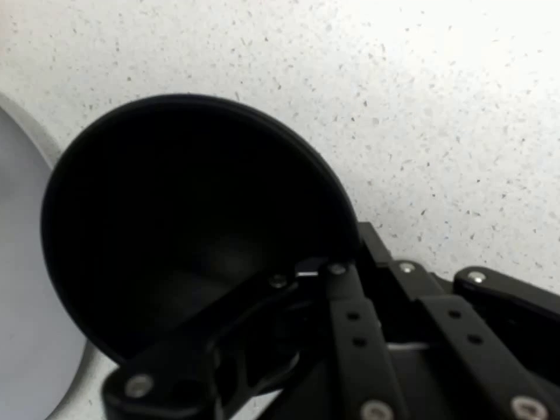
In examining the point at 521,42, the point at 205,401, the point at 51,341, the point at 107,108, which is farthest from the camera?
the point at 51,341

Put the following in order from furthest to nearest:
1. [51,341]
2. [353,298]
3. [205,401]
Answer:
[51,341] → [353,298] → [205,401]

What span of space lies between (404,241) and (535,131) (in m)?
0.079

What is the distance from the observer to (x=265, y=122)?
142 millimetres

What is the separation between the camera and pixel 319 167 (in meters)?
0.144

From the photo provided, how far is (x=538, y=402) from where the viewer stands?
7.1cm

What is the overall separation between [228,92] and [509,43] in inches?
5.41

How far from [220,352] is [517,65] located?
0.186 m

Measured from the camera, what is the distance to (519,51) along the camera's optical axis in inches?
7.72

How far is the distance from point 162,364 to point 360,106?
0.165m

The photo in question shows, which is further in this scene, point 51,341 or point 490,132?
point 51,341

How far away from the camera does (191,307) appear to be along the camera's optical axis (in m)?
0.199

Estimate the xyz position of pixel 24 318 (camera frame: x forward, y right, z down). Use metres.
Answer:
(0.281, -0.170, 0.072)

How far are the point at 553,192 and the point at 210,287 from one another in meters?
0.168

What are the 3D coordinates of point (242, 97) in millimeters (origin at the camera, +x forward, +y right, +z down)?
(228, -20, -60)

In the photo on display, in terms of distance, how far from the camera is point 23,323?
28.2 centimetres

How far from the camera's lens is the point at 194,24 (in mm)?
226

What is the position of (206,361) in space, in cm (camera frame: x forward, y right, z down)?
(9.1, -1.6, 3.2)

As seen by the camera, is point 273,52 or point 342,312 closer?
point 342,312

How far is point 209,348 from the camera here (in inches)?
3.74

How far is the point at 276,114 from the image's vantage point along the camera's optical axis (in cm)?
22.5

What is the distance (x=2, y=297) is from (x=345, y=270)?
0.261 meters

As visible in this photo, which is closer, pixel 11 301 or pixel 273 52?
pixel 273 52
